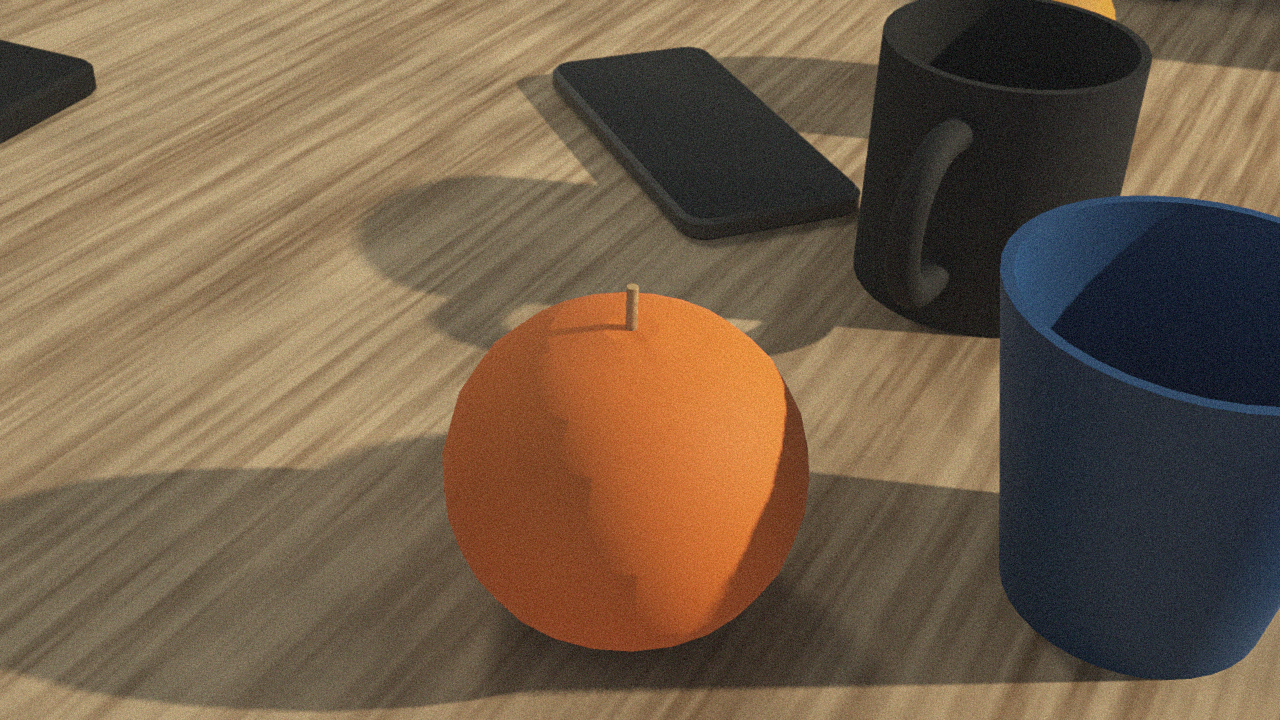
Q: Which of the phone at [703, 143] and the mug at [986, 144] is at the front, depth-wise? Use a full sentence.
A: Comparing the phone at [703, 143] with the mug at [986, 144], the nearer to the camera is the mug.
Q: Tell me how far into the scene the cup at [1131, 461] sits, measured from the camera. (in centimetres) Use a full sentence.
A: Looking through the camera, the cup at [1131, 461] is about 30.6 cm away.
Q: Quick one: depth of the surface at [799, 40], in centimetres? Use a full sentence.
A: The camera sees the surface at [799, 40] at a depth of 65.7 cm.
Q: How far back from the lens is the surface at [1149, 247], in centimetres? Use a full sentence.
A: The distance from the camera to the surface at [1149, 247] is 36.4 cm.
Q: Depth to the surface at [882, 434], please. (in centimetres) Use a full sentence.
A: Relative to the camera, the surface at [882, 434] sits at a depth of 42.0 cm.
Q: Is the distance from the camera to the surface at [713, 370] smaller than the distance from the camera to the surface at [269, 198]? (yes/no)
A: yes
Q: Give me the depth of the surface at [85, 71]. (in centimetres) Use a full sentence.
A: Along the camera's viewing axis, the surface at [85, 71] is 57.8 cm out.
